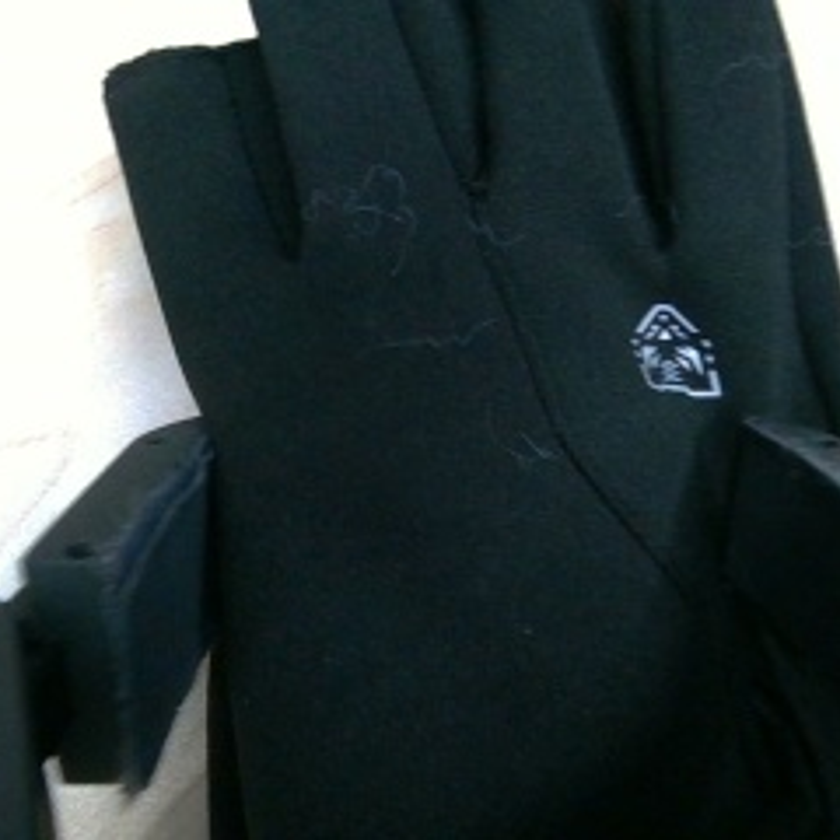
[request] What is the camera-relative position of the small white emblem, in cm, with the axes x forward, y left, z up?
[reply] (9.9, -3.4, 0.9)
